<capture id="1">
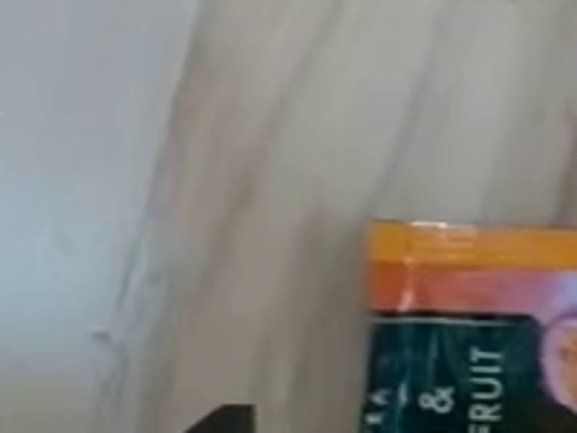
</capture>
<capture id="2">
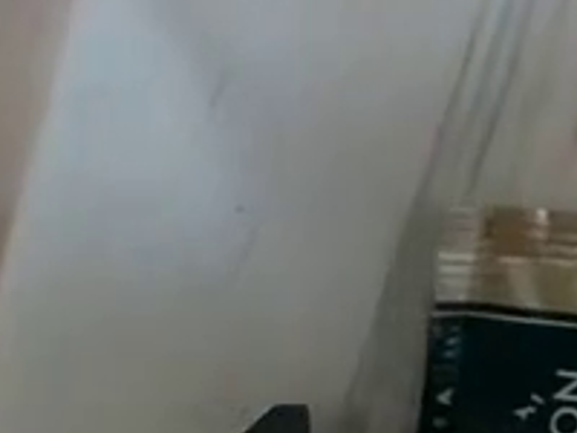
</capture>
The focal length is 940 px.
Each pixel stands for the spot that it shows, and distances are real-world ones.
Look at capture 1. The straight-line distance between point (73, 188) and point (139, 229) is 10 millimeters.
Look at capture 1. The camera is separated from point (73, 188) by 125 millimeters.
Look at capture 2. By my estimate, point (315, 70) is 104 millimeters from the camera.
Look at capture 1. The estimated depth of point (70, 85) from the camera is 126 millimeters.
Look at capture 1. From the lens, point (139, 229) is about 125 millimeters away.
